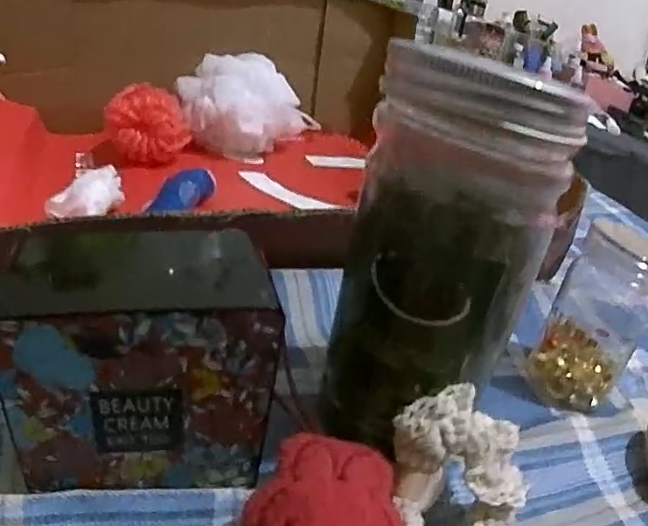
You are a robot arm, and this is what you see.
What's the distance from my viewpoint to the white bath pouf at pixel (238, 100)?
385 mm
Who's farther from the camera here, the red pom at pixel (146, 121) or the spot at (240, 261)?
The red pom at pixel (146, 121)
Between the tall dark-filled jar at pixel (450, 248) and the cardboard box at pixel (162, 17), which is at greater depth?
The cardboard box
